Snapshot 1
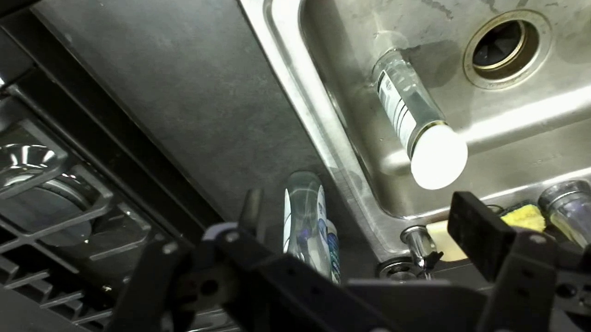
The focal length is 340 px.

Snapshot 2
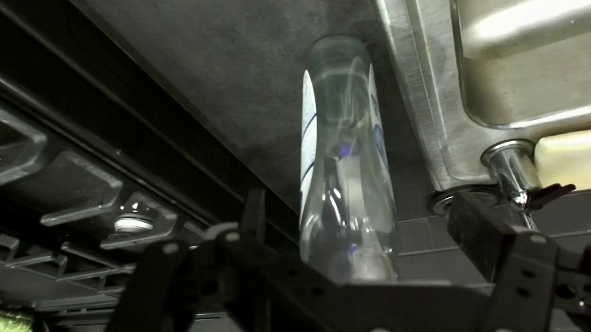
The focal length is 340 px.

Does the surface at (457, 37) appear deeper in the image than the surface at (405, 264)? nope
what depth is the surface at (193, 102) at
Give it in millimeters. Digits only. 300
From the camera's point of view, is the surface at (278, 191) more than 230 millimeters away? yep
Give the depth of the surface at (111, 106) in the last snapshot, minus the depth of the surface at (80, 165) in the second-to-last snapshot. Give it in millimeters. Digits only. -98
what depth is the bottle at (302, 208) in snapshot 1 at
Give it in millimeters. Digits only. 412
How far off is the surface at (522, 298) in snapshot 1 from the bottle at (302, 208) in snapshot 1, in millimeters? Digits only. 335
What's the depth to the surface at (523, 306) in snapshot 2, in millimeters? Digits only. 77
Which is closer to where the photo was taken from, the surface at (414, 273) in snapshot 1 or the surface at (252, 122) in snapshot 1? surface at (252, 122) in snapshot 1
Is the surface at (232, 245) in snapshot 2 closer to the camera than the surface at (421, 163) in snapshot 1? yep
